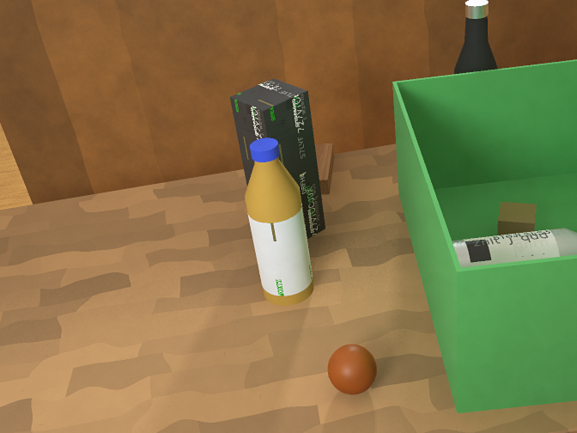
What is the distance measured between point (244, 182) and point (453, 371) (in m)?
0.522

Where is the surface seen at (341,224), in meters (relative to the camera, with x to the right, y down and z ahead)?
(0.072, 0.011, 0.941)

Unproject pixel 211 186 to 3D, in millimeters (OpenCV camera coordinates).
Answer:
(-117, -45, 1074)

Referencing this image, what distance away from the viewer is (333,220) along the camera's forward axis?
0.952 m

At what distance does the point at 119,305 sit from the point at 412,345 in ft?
1.185

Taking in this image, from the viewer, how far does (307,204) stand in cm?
89.8

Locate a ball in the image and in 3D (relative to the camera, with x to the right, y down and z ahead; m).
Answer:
[352,369], at (0.061, 0.146, 0.661)

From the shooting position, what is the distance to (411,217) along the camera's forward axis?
85.2 cm

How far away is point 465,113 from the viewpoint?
914 mm

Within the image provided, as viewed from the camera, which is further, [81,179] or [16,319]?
[81,179]

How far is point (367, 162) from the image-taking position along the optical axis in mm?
1072

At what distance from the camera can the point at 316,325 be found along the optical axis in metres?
0.781

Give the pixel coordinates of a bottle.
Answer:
(277, 227)

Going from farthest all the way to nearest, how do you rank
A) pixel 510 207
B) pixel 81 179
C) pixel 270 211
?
pixel 81 179 → pixel 510 207 → pixel 270 211

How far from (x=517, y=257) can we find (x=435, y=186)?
0.830 ft

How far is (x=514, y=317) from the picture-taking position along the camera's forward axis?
1.926 ft

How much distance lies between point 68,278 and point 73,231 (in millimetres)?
116

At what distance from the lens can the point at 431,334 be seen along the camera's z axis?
2.439ft
